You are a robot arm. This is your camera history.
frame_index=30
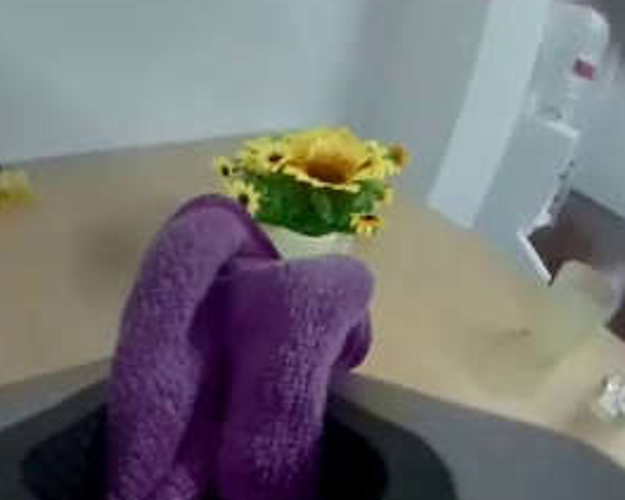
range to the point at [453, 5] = 77.7 cm.
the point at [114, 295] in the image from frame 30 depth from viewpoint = 33.2 cm.
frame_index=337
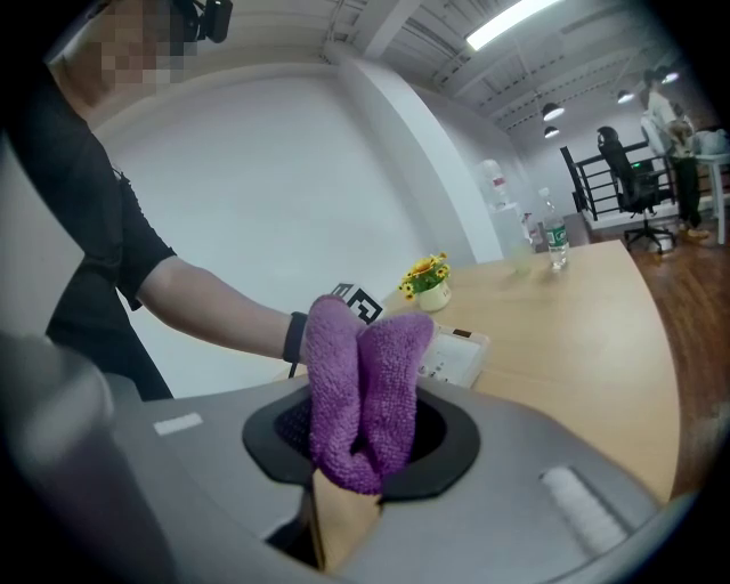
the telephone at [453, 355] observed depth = 27.2 cm.
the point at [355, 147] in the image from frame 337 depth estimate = 96.8 cm.
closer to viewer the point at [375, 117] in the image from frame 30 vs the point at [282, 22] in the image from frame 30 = The point at [282, 22] in the image from frame 30.
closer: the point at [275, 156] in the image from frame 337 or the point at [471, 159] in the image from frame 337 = The point at [275, 156] in the image from frame 337.
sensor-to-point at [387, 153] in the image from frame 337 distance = 108.4 cm.
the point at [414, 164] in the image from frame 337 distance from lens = 100.2 cm.
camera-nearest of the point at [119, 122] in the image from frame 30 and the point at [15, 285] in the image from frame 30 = The point at [15, 285] in the image from frame 30.
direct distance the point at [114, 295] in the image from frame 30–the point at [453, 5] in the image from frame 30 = 96.9 cm.
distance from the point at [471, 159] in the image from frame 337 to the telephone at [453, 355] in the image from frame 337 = 316.1 cm.
